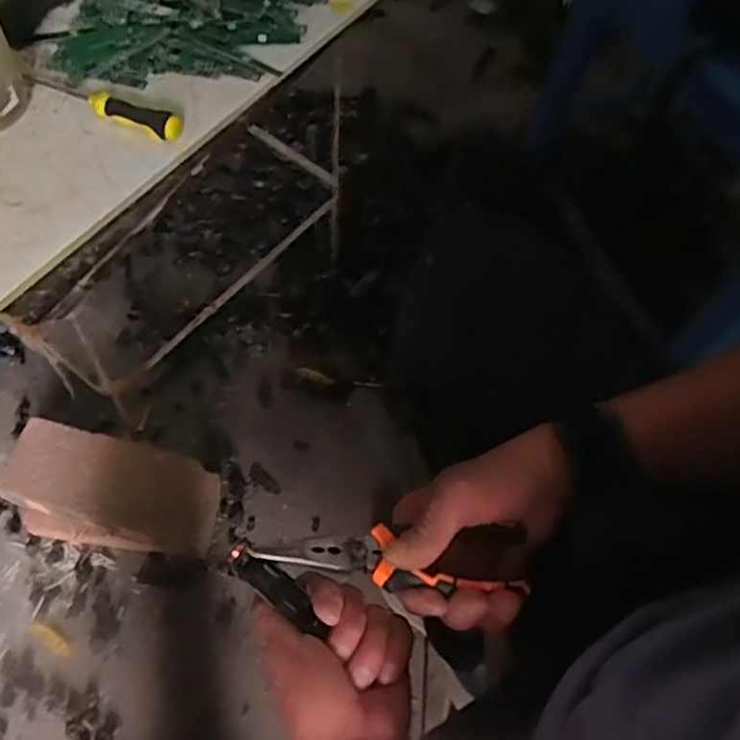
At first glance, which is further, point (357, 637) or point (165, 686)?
point (165, 686)

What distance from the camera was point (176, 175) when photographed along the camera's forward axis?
53.2 centimetres

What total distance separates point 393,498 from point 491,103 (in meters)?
0.665

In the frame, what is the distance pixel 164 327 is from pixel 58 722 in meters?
0.504

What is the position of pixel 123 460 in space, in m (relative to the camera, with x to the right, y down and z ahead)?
(-0.284, 0.104, 0.755)

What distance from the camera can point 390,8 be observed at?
1.148m

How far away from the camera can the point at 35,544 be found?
78.2cm

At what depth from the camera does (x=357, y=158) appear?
103.1cm

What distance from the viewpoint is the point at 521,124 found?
1.082m

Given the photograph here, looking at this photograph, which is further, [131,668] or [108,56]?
[131,668]

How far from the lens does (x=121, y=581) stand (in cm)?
76.8

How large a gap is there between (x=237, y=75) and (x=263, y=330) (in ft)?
1.400

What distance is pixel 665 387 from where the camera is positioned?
41.1 cm

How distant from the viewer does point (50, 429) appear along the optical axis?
2.526ft

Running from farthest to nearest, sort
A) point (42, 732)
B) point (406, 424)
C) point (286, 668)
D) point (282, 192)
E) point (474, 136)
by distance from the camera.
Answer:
point (474, 136) > point (282, 192) > point (406, 424) > point (42, 732) > point (286, 668)

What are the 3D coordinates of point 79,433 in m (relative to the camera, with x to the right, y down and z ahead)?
(-0.341, 0.075, 0.767)

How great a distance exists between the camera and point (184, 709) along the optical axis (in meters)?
0.715

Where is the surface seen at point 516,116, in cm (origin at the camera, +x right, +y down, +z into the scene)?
(22.7, -39.6, 108.9)

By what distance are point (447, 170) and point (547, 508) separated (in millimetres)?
604

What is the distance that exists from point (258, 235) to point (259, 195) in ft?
0.198

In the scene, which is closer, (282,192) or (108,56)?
(108,56)

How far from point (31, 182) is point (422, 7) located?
89.8 centimetres

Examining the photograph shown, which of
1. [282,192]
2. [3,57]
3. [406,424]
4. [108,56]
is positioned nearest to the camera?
[3,57]
